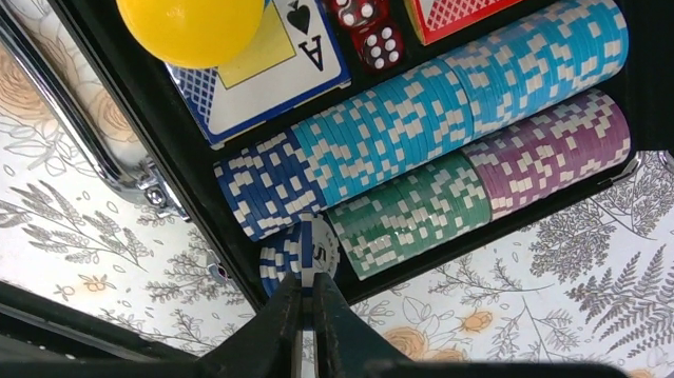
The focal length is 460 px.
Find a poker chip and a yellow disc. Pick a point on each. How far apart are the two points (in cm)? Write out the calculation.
Poker chip: at (475, 91), depth: about 18.0 cm
Yellow disc: at (189, 4), depth: about 15.6 cm
Offset across the image: about 10.9 cm
Depth offset = 18.0 - 15.6 = 2.4 cm
Straight-line distance = sqrt(offset across the image^2 + depth offset^2) = sqrt(10.9^2 + 2.4^2) = 11.2 cm
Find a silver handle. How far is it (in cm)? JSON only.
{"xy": [142, 189], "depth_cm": 19.2}
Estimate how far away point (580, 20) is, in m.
0.177
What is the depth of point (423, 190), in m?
0.205
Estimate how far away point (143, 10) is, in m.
0.155
